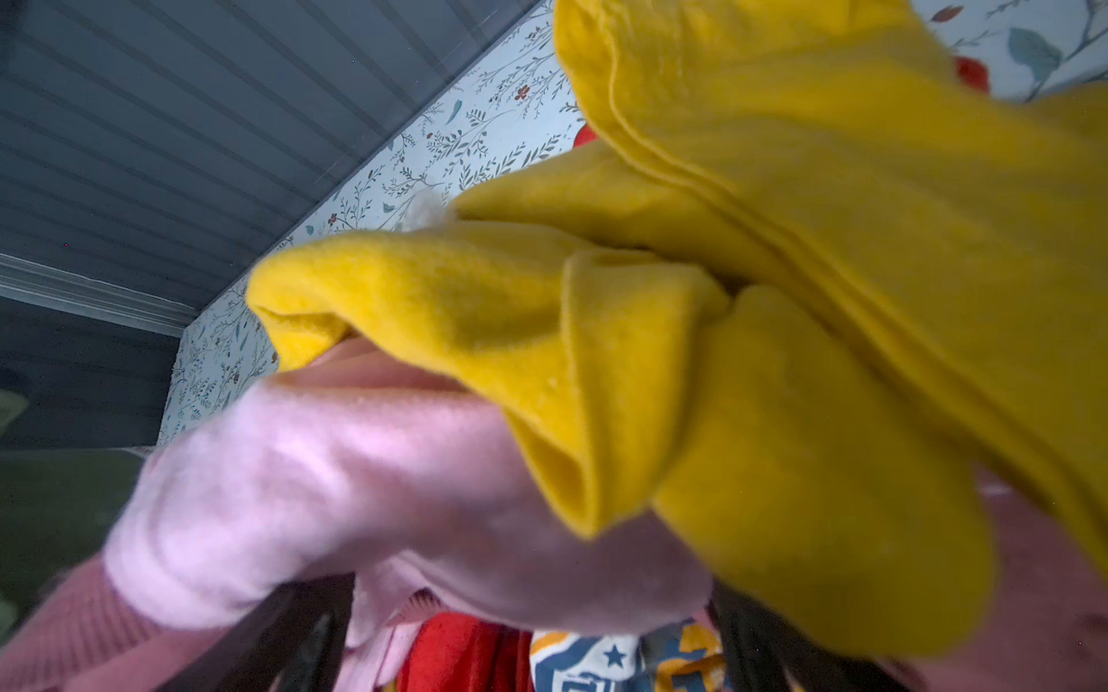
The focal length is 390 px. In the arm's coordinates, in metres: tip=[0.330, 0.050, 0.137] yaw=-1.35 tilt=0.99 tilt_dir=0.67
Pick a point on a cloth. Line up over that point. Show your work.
Cloth: at (467, 654)
Spot straight below the gripper: (670, 529)
Gap right in the image: about -0.080 m
Gap up in the image: about -0.047 m
Image right, in the arm's axes = (cos(yaw), sin(yaw)) = (cos(-1.35), sin(-1.35)) = (0.219, -0.976)
Image up, in the arm's axes = (-sin(yaw), cos(yaw)) = (0.976, 0.219)
Move = gap right * image right + gap up * image up = -0.080 * (0.219, -0.976) + (-0.047) * (0.976, 0.219) = (-0.063, 0.068) m
Goal = tip + move = (0.330, 0.050) + (-0.063, 0.068) = (0.267, 0.118) m
Distance to move = sqrt((-0.063)^2 + 0.068^2) = 0.093 m
Lined up before the move (within 0.02 m)? 0.093 >= 0.02, so no
